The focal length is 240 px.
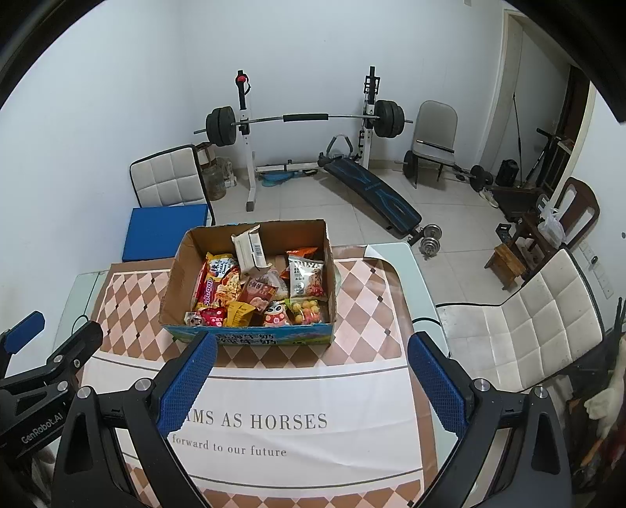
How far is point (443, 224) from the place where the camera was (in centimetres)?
179.6

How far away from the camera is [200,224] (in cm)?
104.7

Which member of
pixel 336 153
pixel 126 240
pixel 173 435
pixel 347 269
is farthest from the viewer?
pixel 336 153

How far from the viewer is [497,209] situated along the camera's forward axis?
198.1 cm

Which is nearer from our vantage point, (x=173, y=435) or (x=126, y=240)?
(x=173, y=435)

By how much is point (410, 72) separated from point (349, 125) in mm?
799

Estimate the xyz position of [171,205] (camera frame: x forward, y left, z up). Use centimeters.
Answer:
(110.8, 74.4, 31.8)

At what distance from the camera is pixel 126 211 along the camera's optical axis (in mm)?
941

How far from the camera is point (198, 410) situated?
15.07 inches

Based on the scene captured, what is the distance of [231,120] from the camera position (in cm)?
150.7

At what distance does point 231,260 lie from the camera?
0.584 metres

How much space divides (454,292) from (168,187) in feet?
5.919

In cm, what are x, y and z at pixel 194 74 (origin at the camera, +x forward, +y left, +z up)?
(133.8, 94.9, 155.9)

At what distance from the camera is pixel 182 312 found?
0.486m

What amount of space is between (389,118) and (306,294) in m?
1.636

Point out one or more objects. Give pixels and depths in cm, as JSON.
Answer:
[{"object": "white packet", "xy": [249, 250], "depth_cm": 51.9}]

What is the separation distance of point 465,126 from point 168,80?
2748 mm

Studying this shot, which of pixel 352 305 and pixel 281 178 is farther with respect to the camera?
pixel 281 178
